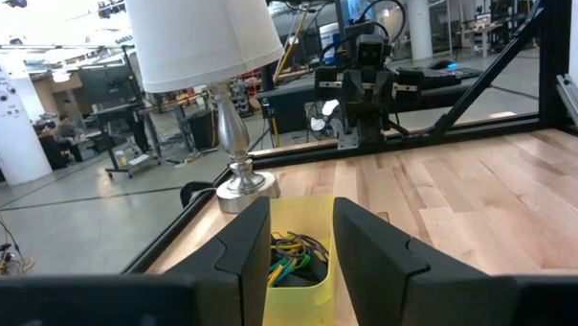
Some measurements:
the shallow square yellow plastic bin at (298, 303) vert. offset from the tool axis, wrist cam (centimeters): 13.8 down
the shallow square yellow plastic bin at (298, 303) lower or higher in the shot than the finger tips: lower
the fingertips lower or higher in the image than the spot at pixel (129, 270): higher
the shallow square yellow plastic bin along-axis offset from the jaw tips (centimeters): 9.4
